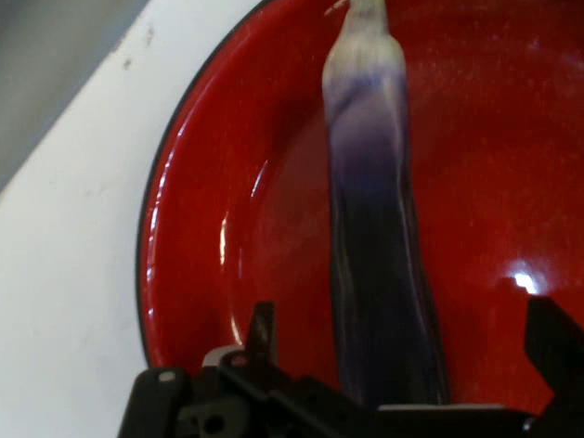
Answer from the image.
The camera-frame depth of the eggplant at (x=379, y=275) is 20.3 cm.
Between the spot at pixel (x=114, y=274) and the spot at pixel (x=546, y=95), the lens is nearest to the spot at pixel (x=546, y=95).
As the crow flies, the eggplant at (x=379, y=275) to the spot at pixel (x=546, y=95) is 9.6 cm.
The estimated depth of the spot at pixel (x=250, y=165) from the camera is 23.7 cm.
